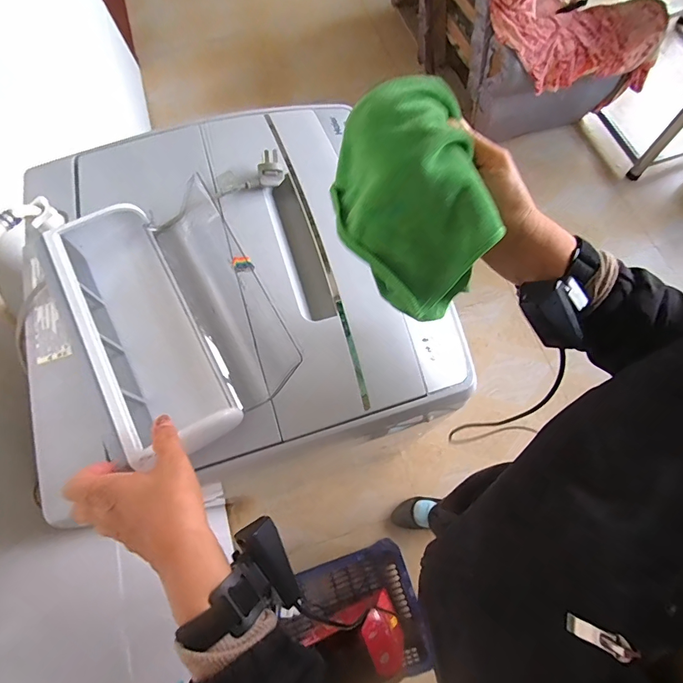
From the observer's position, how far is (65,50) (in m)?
1.624

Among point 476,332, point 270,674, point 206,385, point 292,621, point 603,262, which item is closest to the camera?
point 270,674

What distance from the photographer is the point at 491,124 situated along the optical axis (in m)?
1.624

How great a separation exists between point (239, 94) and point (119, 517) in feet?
7.938

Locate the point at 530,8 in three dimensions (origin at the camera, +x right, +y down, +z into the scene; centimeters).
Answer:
(58.0, -101.9, 120.7)

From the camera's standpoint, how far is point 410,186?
313 millimetres

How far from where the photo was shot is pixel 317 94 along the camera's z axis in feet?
7.124

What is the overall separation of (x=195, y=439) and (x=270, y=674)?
20.9 cm

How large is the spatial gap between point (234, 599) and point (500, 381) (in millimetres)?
1349

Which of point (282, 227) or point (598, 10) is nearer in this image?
point (282, 227)

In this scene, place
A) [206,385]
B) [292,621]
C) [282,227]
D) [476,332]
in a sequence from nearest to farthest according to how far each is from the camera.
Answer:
[206,385] → [282,227] → [292,621] → [476,332]

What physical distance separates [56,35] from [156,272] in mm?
1784

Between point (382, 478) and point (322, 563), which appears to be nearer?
point (322, 563)

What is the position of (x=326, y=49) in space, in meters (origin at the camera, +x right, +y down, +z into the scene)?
(-0.076, -1.550, 2.113)

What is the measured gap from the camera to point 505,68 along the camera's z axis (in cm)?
130.8

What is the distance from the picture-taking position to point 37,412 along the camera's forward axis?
471mm

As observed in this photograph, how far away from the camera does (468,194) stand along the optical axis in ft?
1.018

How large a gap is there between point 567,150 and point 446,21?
707mm

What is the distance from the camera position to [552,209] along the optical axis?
156.5 cm

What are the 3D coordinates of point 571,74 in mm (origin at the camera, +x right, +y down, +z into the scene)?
(760, -880, 1294)

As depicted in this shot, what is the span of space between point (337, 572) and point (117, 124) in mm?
2076

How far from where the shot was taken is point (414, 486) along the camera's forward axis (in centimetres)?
129.0

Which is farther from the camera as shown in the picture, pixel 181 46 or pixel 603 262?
pixel 181 46
